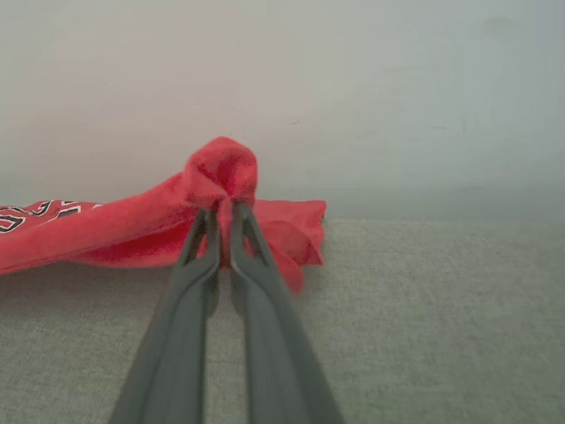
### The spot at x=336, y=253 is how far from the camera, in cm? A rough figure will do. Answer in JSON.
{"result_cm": 22}

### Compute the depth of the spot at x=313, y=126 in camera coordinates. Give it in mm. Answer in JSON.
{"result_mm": 369}

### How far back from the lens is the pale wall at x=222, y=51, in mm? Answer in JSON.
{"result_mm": 311}

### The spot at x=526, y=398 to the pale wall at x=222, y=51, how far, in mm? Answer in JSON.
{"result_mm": 317}

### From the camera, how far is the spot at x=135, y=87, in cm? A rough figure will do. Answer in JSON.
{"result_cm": 33}

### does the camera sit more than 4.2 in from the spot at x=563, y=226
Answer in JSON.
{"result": true}

